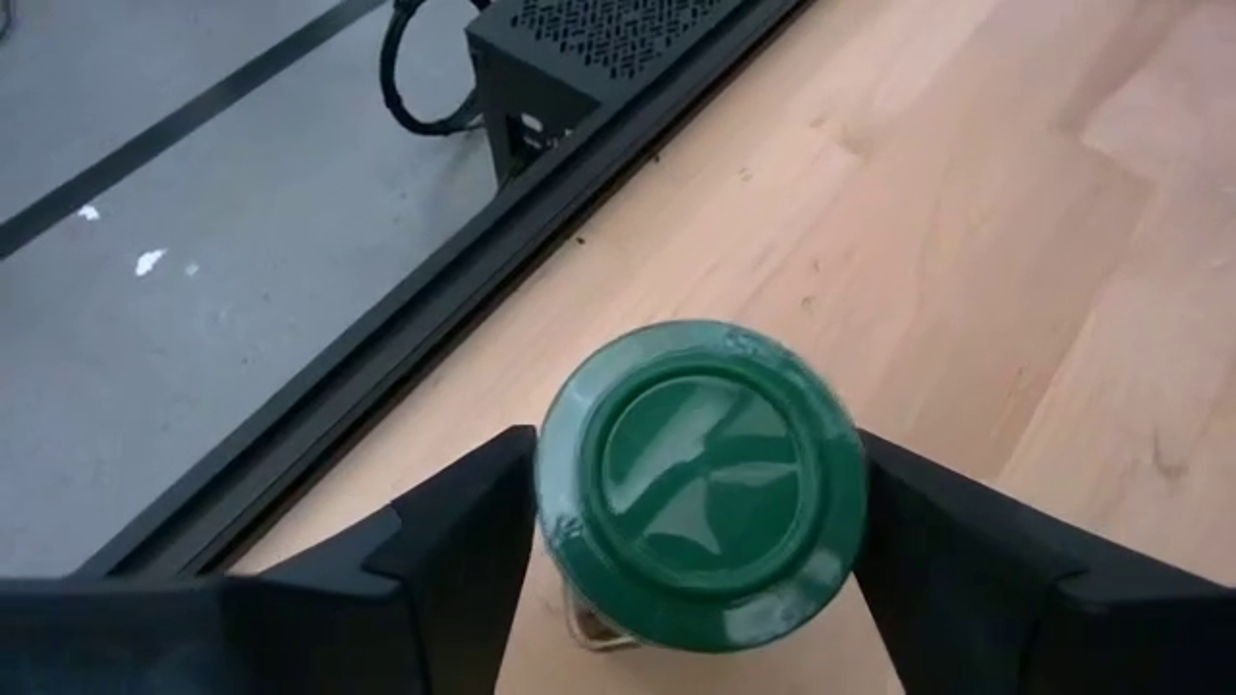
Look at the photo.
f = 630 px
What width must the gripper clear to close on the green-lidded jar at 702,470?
4 cm.
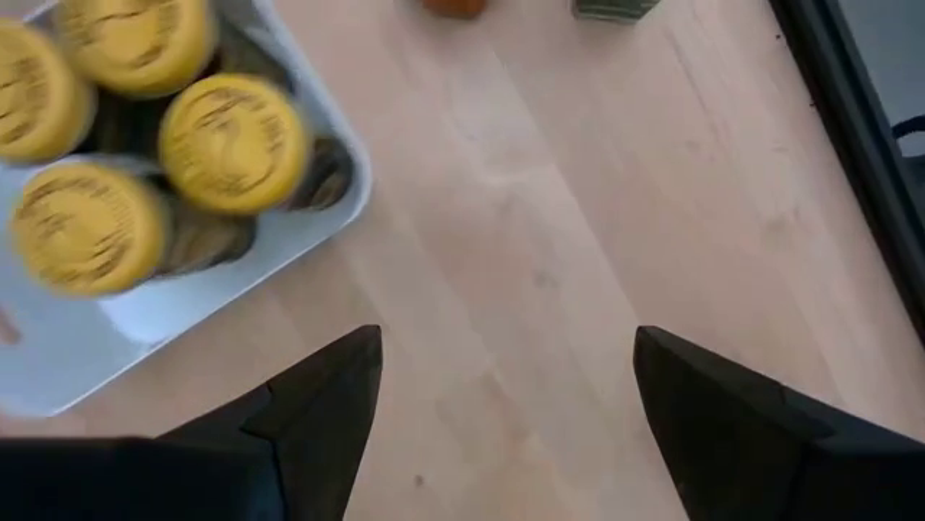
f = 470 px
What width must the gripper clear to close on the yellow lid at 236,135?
5 cm.
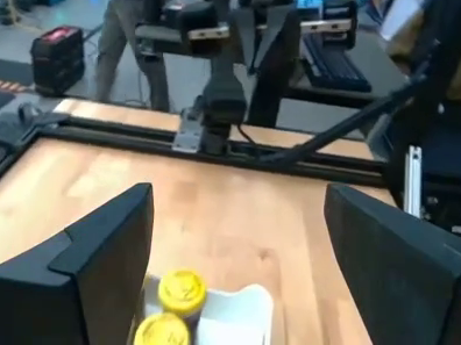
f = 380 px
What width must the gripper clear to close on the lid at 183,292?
5 cm.
